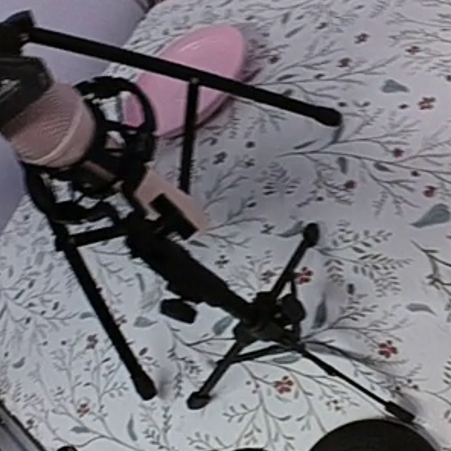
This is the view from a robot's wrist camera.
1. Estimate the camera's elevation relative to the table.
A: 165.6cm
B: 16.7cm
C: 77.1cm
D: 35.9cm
D: 35.9cm
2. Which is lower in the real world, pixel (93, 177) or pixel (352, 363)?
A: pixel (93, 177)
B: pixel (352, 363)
B: pixel (352, 363)
